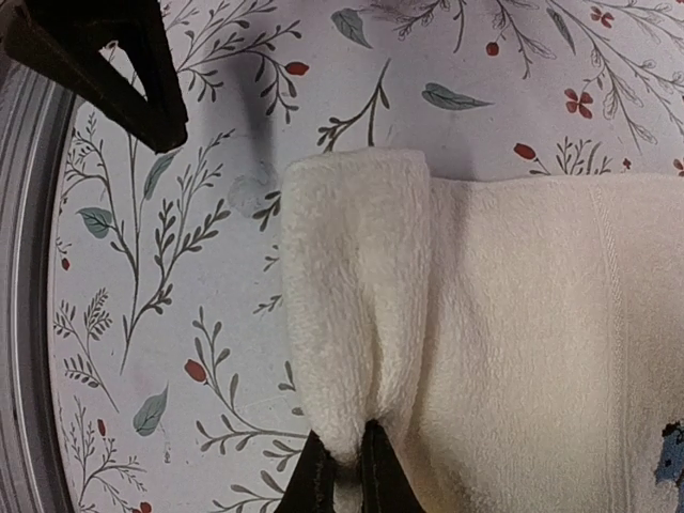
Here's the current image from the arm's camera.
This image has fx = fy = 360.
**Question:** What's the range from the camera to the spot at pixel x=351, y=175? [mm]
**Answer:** 92 mm

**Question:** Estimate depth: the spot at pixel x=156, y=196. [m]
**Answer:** 0.148 m

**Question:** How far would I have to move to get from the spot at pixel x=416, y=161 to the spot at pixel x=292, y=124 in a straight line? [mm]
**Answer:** 67 mm

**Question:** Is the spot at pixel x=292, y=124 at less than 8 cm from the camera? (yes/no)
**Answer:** No

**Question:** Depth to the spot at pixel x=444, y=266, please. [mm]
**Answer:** 101 mm

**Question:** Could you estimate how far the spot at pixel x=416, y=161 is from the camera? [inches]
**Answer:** 3.6 in

